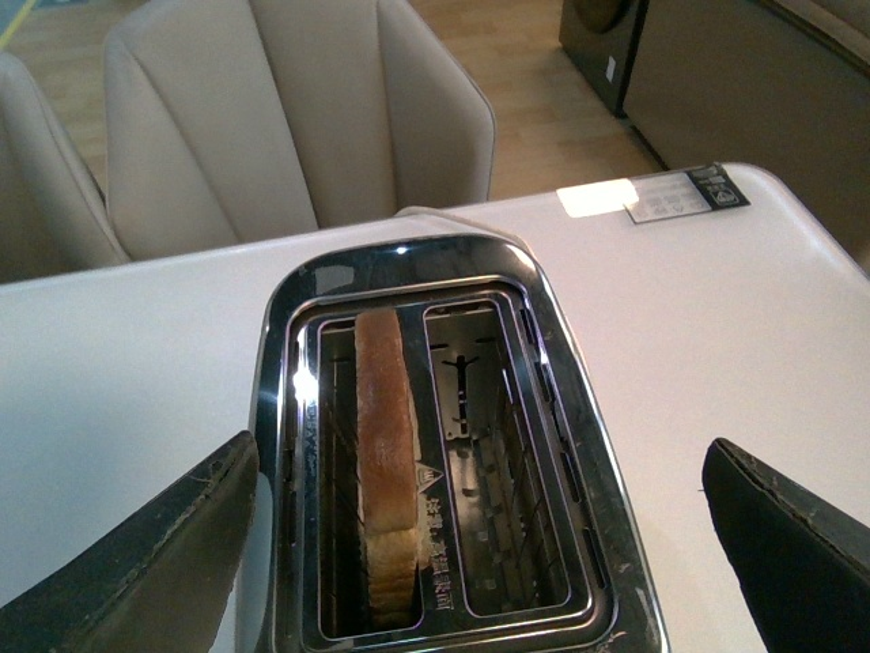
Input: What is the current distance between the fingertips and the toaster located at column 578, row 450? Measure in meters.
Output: 0.13 meters
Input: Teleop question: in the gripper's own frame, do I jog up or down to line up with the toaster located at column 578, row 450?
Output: down
